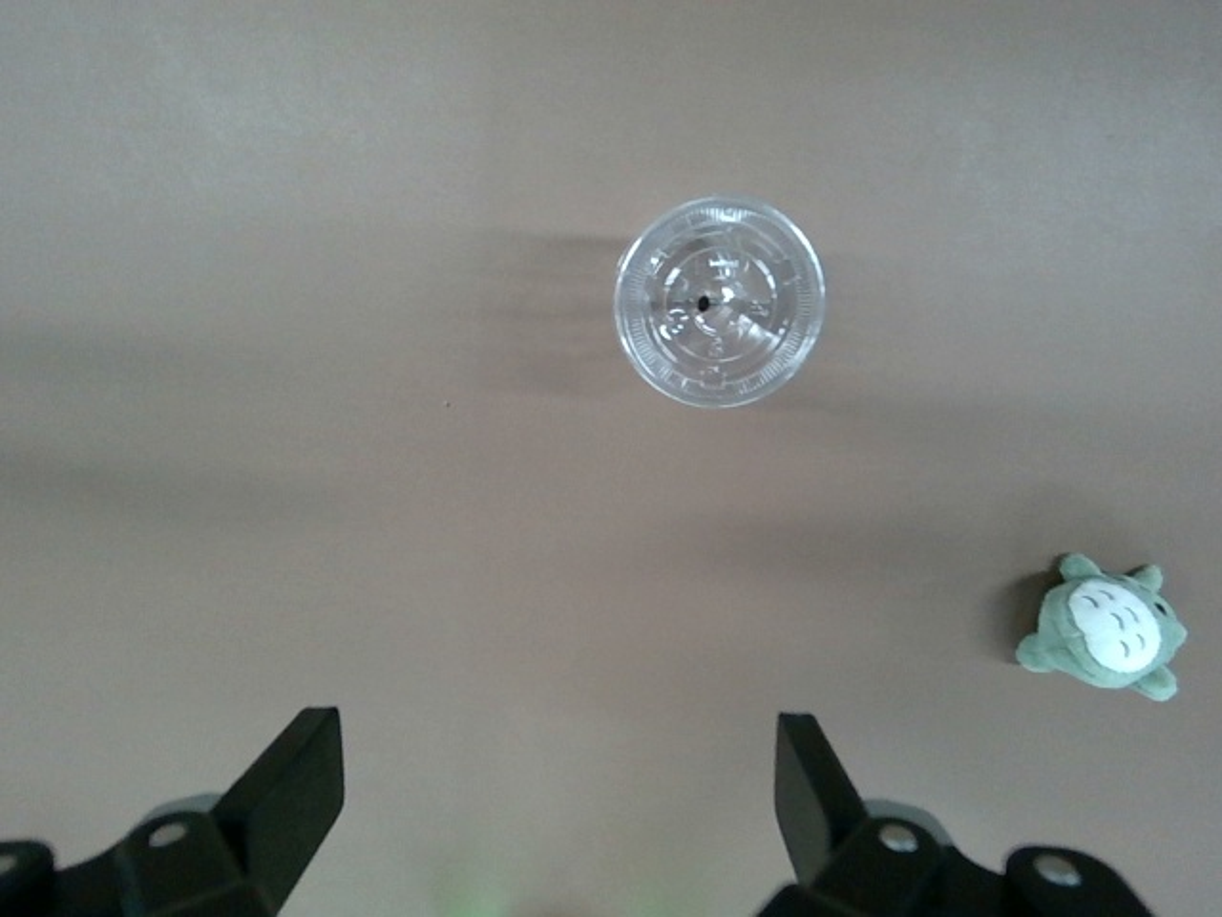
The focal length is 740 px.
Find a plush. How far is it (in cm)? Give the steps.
Position in the image: (1110, 631)
Edges: (1093, 685), (1119, 575)
Size in the image = sqrt((1119 - 1093)^2 + (685 - 575)^2) = 113 px
True size: about 7.9 cm
Depth = focal length * true size / size in the image = 740 * 7.9 / 113 = 51.7 cm
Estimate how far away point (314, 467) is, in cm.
51.6
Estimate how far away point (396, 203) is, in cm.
46.3
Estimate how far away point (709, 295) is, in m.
0.347
